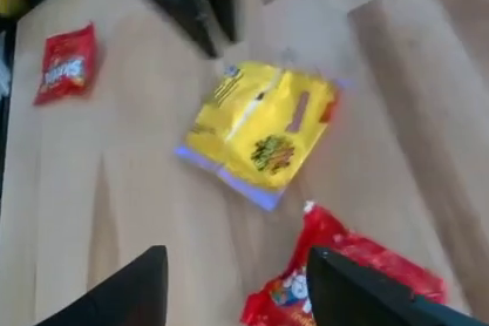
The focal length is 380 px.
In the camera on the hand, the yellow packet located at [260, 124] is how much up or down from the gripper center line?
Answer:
Up 17 mm
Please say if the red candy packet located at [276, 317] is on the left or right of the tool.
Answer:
Right
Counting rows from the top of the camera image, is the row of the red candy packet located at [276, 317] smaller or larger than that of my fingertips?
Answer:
Larger
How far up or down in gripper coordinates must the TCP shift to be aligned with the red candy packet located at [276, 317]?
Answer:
Down 64 mm
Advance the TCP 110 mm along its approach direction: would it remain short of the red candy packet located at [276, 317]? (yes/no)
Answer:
No
